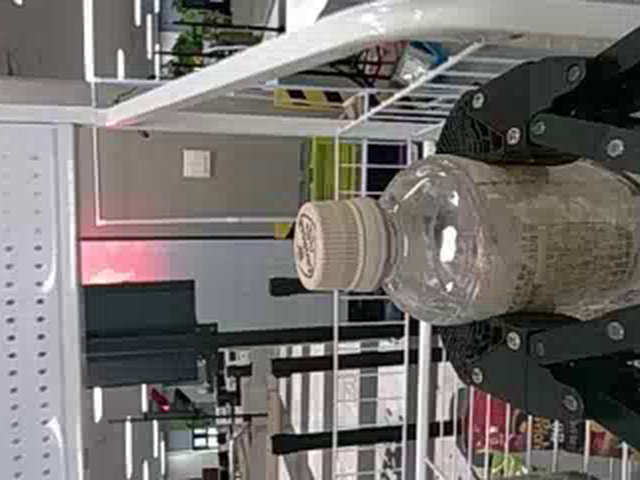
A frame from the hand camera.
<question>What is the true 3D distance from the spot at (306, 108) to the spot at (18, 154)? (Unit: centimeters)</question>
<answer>180</answer>
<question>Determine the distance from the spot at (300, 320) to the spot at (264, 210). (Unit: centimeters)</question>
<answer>60</answer>
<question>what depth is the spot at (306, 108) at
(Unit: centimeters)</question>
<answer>206</answer>
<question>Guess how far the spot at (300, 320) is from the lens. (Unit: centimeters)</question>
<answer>223</answer>
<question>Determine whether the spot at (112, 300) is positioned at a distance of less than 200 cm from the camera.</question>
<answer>yes</answer>
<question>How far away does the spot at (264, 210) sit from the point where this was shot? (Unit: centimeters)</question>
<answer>208</answer>
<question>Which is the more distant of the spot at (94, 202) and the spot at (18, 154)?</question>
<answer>spot at (94, 202)</answer>
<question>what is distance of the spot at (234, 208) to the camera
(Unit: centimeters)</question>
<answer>203</answer>
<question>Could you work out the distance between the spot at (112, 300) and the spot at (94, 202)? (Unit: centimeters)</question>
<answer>79</answer>
